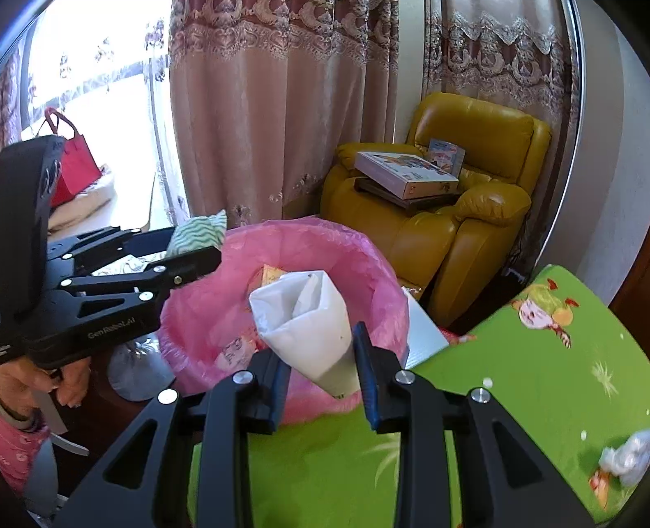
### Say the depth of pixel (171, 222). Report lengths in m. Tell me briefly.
The camera is separated from pixel (171, 222) by 1.071 metres.

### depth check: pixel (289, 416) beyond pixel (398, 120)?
no

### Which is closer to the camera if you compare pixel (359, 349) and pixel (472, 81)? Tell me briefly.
Comparing how far pixel (359, 349) and pixel (472, 81) are from the camera, the nearer is pixel (359, 349).

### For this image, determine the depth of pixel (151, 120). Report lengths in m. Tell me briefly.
Seen from the camera, pixel (151, 120) lies at a depth of 0.765 metres.

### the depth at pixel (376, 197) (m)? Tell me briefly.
From where the picture was taken, pixel (376, 197) is about 0.968 metres away.

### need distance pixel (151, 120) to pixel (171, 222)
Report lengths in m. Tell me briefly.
A string stretched from pixel (151, 120) to pixel (171, 222) would measure 0.514 metres.

